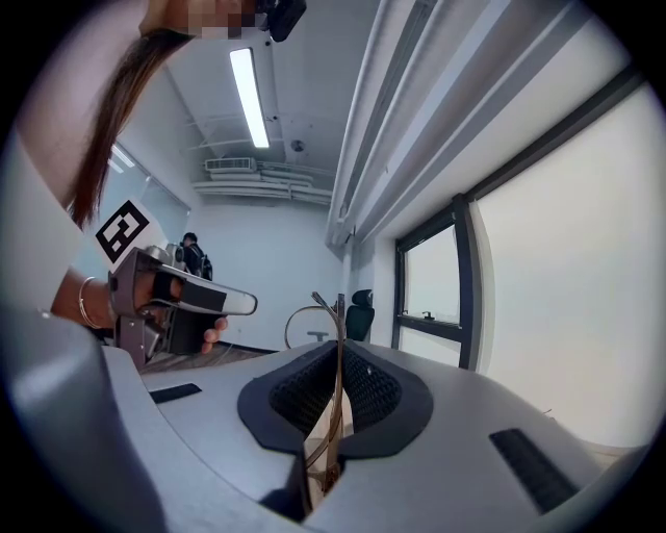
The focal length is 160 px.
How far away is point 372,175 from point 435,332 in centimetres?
125.7

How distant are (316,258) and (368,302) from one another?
4.798 ft

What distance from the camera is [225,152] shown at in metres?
2.22

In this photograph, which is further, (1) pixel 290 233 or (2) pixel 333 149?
(1) pixel 290 233

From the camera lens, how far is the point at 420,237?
1.32 meters

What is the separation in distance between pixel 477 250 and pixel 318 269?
2.26 meters

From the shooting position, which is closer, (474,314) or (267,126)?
(474,314)

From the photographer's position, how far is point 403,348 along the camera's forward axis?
144.5cm

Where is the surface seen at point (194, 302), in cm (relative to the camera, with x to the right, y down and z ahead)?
(-12.8, 3.3, 10.8)

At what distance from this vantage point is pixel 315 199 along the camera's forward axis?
8.497 ft

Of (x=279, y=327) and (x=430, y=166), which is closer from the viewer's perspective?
(x=430, y=166)

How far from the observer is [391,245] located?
175.2cm

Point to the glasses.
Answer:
(339, 352)

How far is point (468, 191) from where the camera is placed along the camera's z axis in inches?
31.27

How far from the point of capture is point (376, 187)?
1.21 m

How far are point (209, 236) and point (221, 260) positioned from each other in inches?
22.57

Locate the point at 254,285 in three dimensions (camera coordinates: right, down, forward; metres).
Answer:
(-1.428, 0.357, 2.479)

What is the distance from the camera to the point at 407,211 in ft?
3.81
